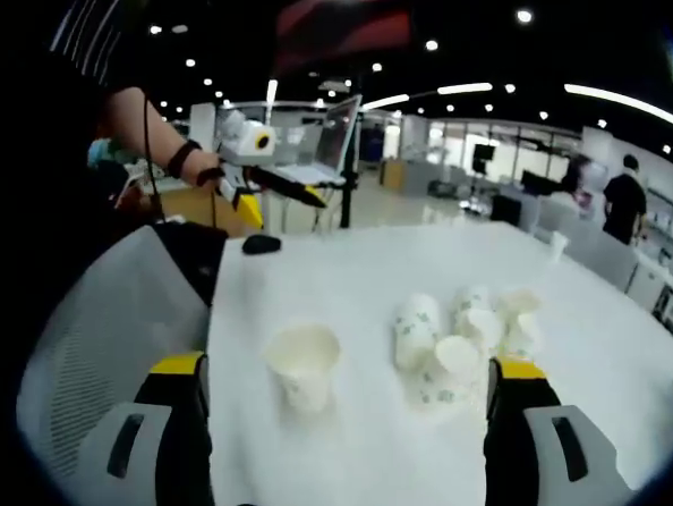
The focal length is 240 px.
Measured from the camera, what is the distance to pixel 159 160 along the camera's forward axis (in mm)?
307

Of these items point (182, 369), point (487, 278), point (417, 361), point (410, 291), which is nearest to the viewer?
point (182, 369)

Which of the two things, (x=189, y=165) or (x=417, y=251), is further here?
(x=417, y=251)

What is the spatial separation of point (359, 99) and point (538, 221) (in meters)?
1.970

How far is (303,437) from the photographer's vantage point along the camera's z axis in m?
0.188

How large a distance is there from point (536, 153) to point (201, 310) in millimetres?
5819

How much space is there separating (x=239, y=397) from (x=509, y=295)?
392 millimetres

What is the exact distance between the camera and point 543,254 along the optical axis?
66.1cm

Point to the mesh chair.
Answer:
[108, 318]

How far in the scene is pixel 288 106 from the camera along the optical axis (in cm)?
489.4

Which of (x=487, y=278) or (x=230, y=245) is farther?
(x=230, y=245)

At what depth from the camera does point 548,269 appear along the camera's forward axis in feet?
1.796

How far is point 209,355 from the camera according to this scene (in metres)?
0.272

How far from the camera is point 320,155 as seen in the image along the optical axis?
812 mm

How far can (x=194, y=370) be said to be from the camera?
8.3cm

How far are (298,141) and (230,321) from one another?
549.1 centimetres

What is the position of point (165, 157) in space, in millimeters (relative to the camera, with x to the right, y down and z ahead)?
(-290, -161, 307)

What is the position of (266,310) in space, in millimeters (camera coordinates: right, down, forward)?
(-114, 93, 375)
